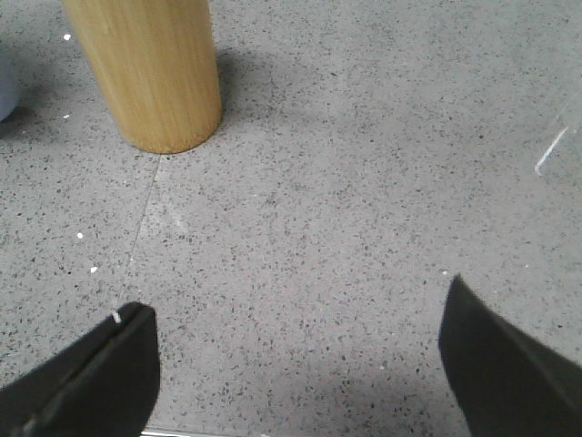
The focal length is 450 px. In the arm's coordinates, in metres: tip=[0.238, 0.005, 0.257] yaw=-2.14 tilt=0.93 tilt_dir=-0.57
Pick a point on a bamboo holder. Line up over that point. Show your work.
Bamboo holder: at (148, 49)
Spot straight below the gripper: (301, 416)
Offset right in the picture ≈ -0.079 m
Offset up in the picture ≈ 0.172 m
Picture right, in the arm's axes = (cos(yaw), sin(yaw)) = (cos(-2.14), sin(-2.14)) = (-0.539, -0.842)
Picture up, in the arm's axes = (-sin(yaw), cos(yaw)) = (0.842, -0.539)
Move = offset right * picture right + offset up * picture up = -0.079 * (-0.539, -0.842) + 0.172 * (0.842, -0.539) = (0.187, -0.026) m
Goal = tip + move = (0.238, 0.005) + (0.187, -0.026) = (0.425, -0.021) m
Length of the move = sqrt(0.187^2 + (-0.026)^2) = 0.189 m
Already lined up (within 0.02 m)? 0.189 >= 0.02, so no
